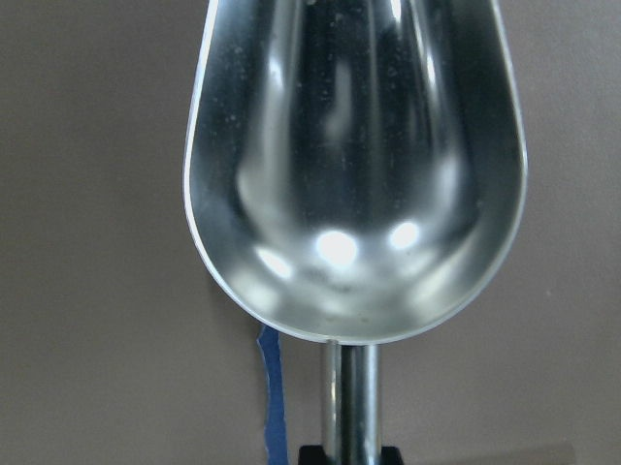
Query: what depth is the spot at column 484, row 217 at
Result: 14.7 cm from the camera.
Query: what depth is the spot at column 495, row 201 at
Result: 14.8 cm from the camera.
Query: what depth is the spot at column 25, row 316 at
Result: 19.3 cm from the camera.
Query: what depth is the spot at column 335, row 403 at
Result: 11.7 cm from the camera.
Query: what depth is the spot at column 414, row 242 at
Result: 14.5 cm from the camera.
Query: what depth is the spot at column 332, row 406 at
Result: 11.8 cm from the camera.
